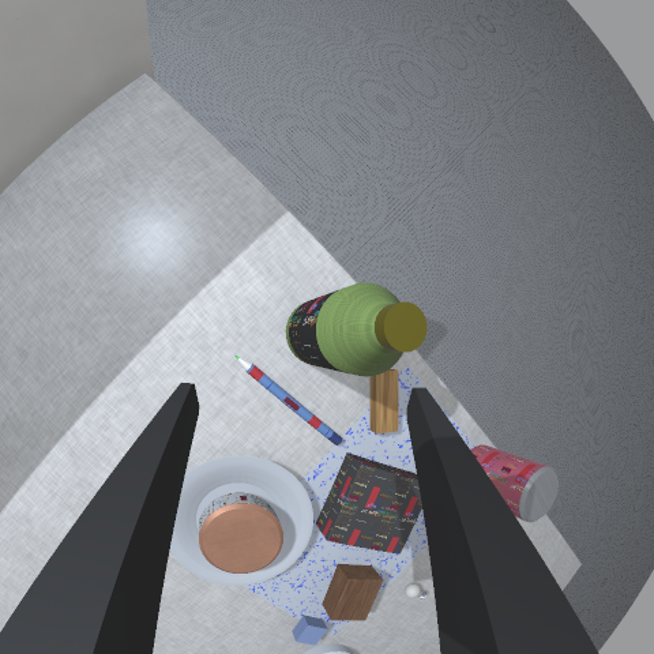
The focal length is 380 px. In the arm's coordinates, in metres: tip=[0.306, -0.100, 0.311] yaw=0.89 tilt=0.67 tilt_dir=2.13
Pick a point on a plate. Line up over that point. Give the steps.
Plate: pixel (241, 481)
Where the gripper would land if it went straight down: (233, 356)
Offset right in the picture ~ 0.009 m
Offset up in the picture ~ -0.130 m
Picture right, in the arm's axes = (cos(yaw), sin(yaw)) = (cos(0.89), sin(0.89)) = (0.629, 0.777)
Picture up, in the arm's axes = (-sin(yaw), cos(yaw)) = (-0.777, 0.629)
Move = offset right * picture right + offset up * picture up = 0.009 * (0.629, 0.777) + (-0.130) * (-0.777, 0.629) = (0.107, -0.075) m
New position = tip + move = (0.306, -0.100) + (0.107, -0.075) = (0.413, -0.175) m
Distance to move = sqrt(0.107**2 + (-0.075)**2) = 0.131 m
Lined up to begin with (within 0.02 m)? 0.131 >= 0.02, so no
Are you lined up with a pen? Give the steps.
Pen: pixel (290, 401)
Where the gripper would land if it went straight down: (233, 356)
Offset right in the picture ~ 0.057 m
Offset up in the picture ~ -0.044 m
Picture right, in the arm's axes = (cos(yaw), sin(yaw)) = (cos(0.89), sin(0.89)) = (0.629, 0.777)
Picture up, in the arm's axes = (-sin(yaw), cos(yaw)) = (-0.777, 0.629)
Move = offset right * picture right + offset up * picture up = 0.057 * (0.629, 0.777) + (-0.044) * (-0.777, 0.629) = (0.070, 0.017) m
New position = tip + move = (0.306, -0.100) + (0.070, 0.017) = (0.376, -0.083) m
Distance to move = sqrt(0.070**2 + 0.017**2) = 0.072 m
Lined up (within 0.02 m)? 0.072 >= 0.02, so no
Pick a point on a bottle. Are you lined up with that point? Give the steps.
Bottle: pixel (356, 330)
Where the gripper would land if it went straight down: (233, 356)
Offset right in the picture ~ 0.068 m
Offset up in the picture ~ 0.024 m
Picture right, in the arm's axes = (cos(yaw), sin(yaw)) = (cos(0.89), sin(0.89)) = (0.629, 0.777)
Picture up, in the arm's axes = (-sin(yaw), cos(yaw)) = (-0.777, 0.629)
Move = offset right * picture right + offset up * picture up = 0.068 * (0.629, 0.777) + 0.024 * (-0.777, 0.629) = (0.024, 0.068) m
New position = tip + move = (0.306, -0.100) + (0.024, 0.068) = (0.330, -0.032) m
Distance to move = sqrt(0.024**2 + 0.068**2) = 0.072 m
Lined up (within 0.02 m)? 0.072 >= 0.02, so no
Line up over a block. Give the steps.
Block: pixel (383, 402)
Where the gripper would land if it went straight down: (233, 356)
Offset right in the picture ~ 0.156 m
Offset up in the picture ~ -0.047 m
Picture right, in the arm's axes = (cos(yaw), sin(yaw)) = (cos(0.89), sin(0.89)) = (0.629, 0.777)
Picture up, in the arm's axes = (-sin(yaw), cos(yaw)) = (-0.777, 0.629)
Move = offset right * picture right + offset up * picture up = 0.156 * (0.629, 0.777) + (-0.047) * (-0.777, 0.629) = (0.135, 0.092) m
New position = tip + move = (0.306, -0.100) + (0.135, 0.092) = (0.441, -0.008) m
Distance to move = sqrt(0.135**2 + 0.092**2) = 0.163 m
Lined up to begin with (within 0.02 m)? 0.163 >= 0.02, so no
